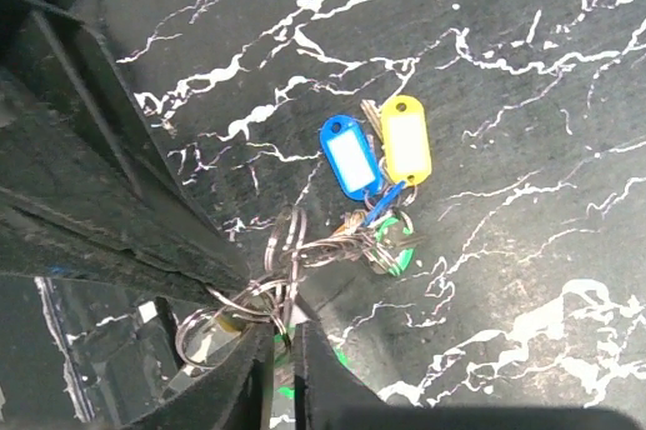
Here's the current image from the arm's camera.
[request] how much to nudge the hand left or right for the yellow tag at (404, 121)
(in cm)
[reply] Estimate: 6 cm right.
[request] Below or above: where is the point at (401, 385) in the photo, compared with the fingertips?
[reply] In the photo, the point at (401, 385) is below the fingertips.
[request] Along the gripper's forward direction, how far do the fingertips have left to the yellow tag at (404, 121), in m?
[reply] 0.15 m more.
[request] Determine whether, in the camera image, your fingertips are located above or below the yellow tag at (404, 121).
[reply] The fingertips appear below the yellow tag at (404, 121) in the camera image.
